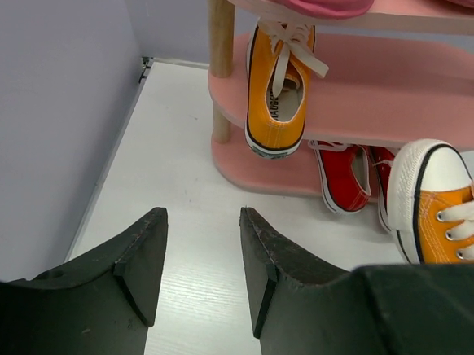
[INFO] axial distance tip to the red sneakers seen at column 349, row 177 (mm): 224
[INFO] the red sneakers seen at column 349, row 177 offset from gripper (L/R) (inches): 8.3 to the right
